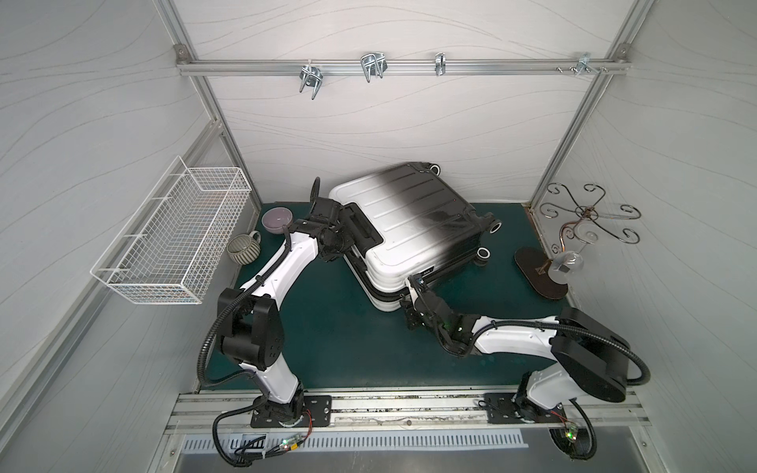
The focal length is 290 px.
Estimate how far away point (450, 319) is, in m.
0.669
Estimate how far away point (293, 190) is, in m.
1.207
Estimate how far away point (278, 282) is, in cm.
50.4
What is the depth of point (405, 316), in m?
0.770
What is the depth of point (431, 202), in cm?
92.9
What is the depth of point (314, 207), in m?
0.712
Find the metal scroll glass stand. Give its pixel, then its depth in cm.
(530, 263), 106.7 cm
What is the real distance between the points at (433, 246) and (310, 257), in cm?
35.5
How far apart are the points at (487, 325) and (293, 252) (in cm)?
41.5
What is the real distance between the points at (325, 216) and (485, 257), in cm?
60.1
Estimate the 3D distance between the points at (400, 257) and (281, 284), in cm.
35.7
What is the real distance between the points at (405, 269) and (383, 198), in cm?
26.8
